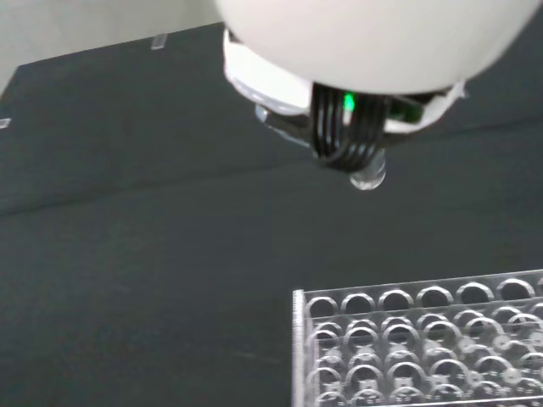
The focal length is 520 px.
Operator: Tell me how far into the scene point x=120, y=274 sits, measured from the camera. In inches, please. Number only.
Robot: 19.2
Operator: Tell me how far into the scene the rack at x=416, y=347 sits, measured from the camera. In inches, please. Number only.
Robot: 15.0
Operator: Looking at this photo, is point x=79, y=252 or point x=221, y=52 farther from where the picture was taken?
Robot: point x=221, y=52
